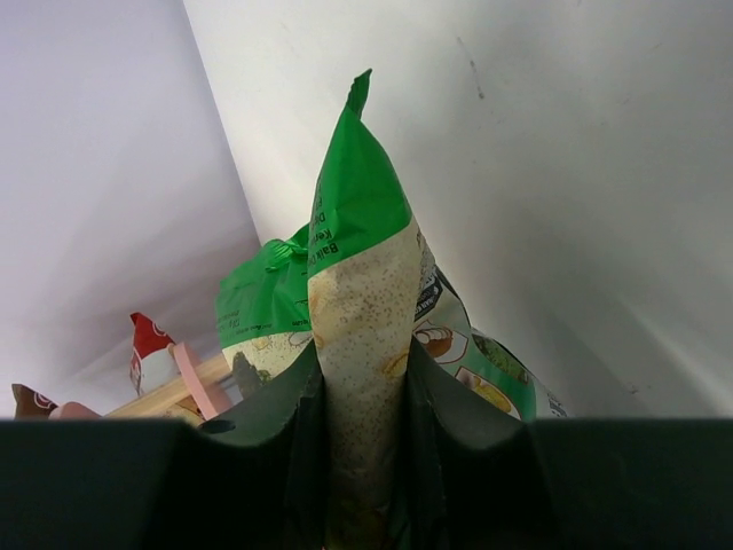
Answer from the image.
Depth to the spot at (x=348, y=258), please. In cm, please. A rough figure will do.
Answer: 10 cm
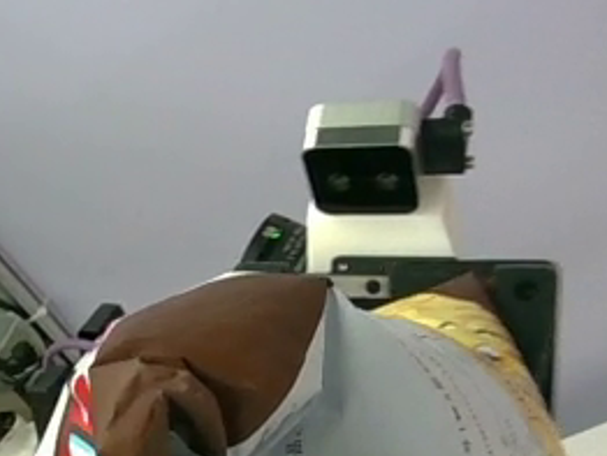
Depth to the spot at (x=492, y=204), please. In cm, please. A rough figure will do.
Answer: 84 cm
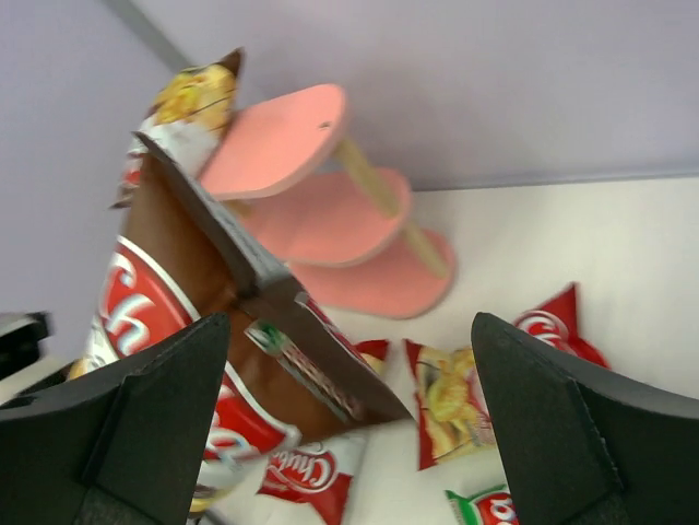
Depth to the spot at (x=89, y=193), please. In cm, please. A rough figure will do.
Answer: 74 cm
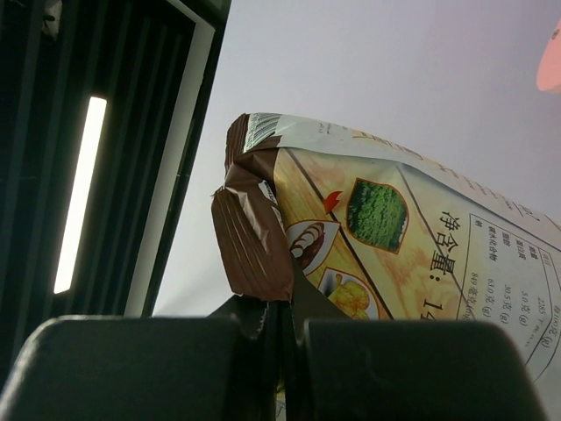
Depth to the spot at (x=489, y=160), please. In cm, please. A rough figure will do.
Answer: 62 cm
